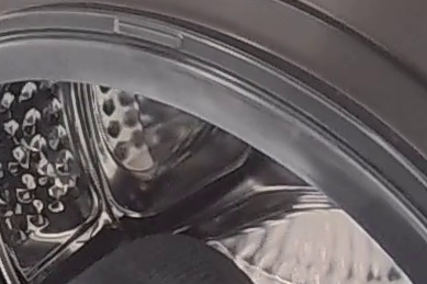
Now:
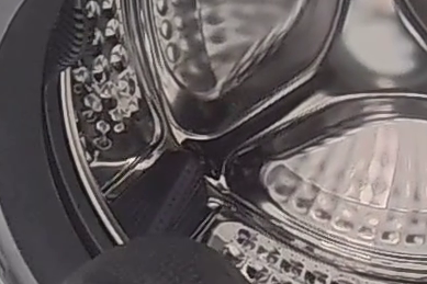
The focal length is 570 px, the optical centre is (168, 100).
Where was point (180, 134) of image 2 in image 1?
[118, 210]
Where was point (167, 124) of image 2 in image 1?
[105, 200]
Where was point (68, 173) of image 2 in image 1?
out of view
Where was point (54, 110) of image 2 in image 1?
out of view
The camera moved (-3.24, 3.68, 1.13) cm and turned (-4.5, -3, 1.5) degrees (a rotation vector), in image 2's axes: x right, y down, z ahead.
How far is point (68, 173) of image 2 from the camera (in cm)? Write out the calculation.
In image 1: out of view, so can't triangulate
Depth by eye ≈ 35.7 cm
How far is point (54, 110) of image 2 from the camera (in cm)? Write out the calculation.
In image 1: out of view, so can't triangulate
Depth by eye ≈ 33.7 cm
